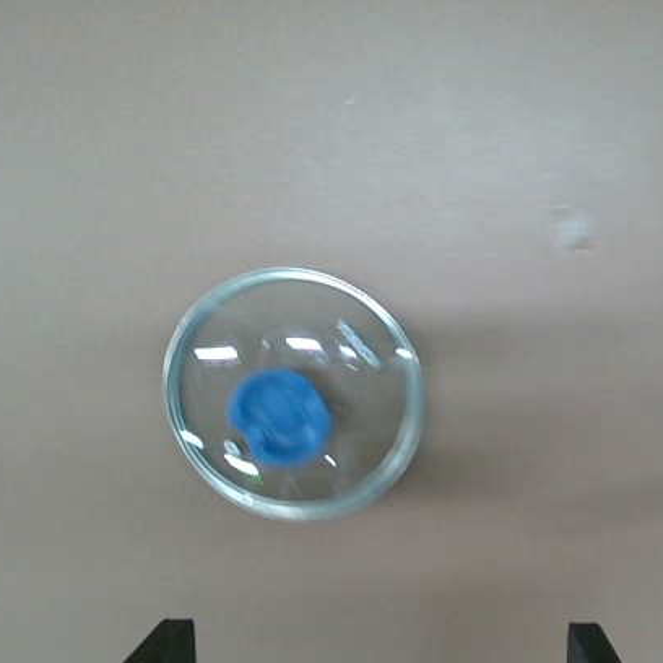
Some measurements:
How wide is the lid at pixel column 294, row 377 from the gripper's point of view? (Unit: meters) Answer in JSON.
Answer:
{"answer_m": 0.174}
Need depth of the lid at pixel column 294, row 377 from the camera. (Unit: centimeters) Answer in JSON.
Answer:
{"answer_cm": 37.8}
